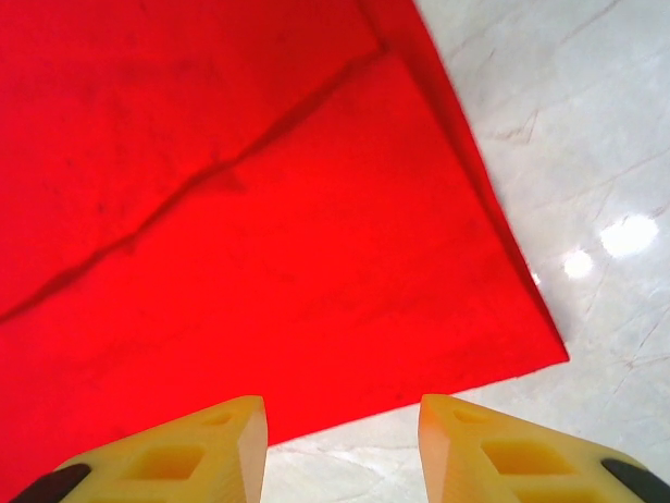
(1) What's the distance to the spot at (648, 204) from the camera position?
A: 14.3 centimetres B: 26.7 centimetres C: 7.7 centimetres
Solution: A
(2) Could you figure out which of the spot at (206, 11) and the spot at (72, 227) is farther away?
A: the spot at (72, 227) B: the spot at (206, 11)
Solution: A
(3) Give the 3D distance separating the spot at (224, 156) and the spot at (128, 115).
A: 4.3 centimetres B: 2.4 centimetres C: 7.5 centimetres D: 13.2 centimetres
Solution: A
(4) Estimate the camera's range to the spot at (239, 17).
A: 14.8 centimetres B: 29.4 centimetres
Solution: A
